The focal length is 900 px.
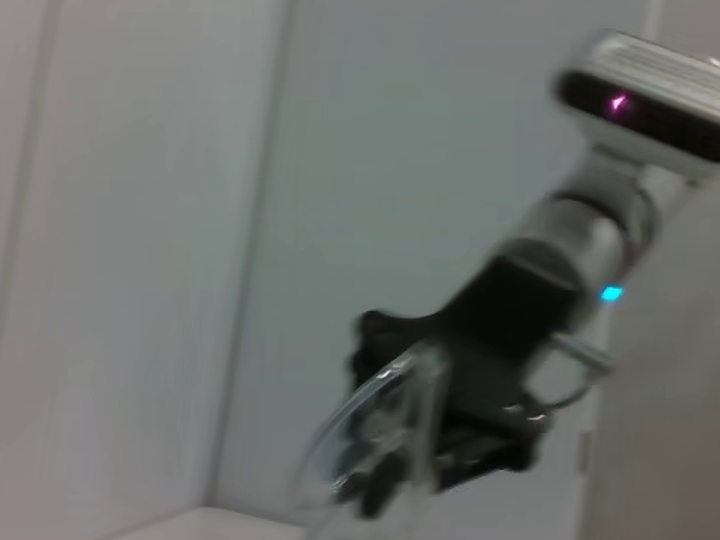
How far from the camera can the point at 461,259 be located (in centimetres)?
94.5

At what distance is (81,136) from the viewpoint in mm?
707

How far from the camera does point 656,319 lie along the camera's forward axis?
69.25 inches

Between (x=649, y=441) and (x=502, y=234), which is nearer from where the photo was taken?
(x=502, y=234)

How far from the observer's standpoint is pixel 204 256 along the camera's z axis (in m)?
0.94

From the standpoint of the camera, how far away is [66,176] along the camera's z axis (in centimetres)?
69.8

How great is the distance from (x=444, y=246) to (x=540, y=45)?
0.23 metres

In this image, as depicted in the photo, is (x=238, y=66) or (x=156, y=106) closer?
(x=156, y=106)

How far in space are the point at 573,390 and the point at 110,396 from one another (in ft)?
1.47

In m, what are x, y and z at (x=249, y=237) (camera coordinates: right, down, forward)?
(-0.125, -0.037, 1.016)

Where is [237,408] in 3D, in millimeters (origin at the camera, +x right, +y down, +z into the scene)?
(-137, 155, 1012)

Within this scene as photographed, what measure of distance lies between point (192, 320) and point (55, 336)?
23.0 cm

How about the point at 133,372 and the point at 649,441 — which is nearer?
the point at 133,372

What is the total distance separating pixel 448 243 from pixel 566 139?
158 mm

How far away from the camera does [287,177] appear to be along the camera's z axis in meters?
1.00

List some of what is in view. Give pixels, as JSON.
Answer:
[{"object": "clear glasses", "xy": [357, 481]}]

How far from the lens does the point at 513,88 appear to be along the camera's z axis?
3.068ft

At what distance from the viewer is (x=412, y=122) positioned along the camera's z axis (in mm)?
964
